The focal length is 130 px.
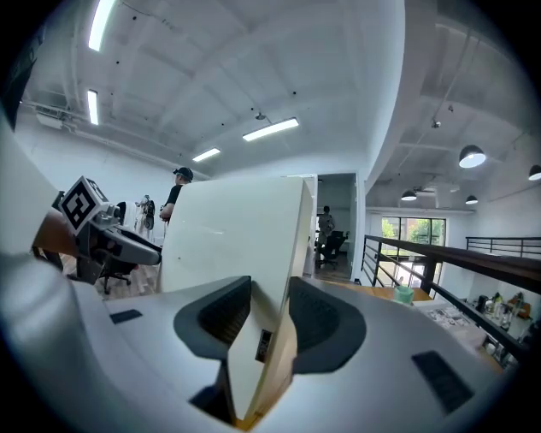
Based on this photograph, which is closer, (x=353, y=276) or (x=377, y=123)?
(x=377, y=123)

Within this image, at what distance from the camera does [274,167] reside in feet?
11.330

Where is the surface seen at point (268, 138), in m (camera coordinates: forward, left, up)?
(3.349, 0.049, 2.253)

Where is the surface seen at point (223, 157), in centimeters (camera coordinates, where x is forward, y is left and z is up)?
(461.0, 184.9, 229.8)

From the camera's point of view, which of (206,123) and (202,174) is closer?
(206,123)

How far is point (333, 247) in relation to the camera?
3.129 m

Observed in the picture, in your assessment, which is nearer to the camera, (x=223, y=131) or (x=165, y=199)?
(x=223, y=131)

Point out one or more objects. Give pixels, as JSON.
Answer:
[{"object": "slab", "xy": [235, 234]}]

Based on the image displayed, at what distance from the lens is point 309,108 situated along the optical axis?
220.2 centimetres

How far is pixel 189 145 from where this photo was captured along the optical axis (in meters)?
3.843

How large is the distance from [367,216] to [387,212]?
89.1cm

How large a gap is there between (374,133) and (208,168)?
5579 millimetres

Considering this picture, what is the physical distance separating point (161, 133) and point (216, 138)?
6.836 ft

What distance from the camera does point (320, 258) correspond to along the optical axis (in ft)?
10.975

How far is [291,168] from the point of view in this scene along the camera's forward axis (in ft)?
10.524

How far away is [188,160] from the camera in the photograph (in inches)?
167.55

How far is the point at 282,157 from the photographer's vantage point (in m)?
3.357

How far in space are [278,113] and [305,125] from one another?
74.0cm
